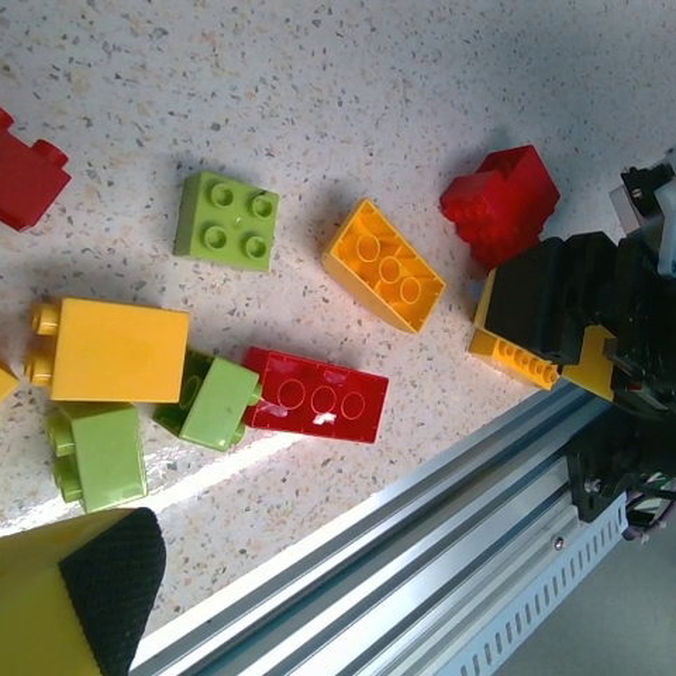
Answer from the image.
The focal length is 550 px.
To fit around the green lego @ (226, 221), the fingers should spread 35 mm.
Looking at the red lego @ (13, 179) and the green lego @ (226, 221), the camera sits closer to the red lego.
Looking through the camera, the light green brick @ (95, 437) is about 173 mm away.
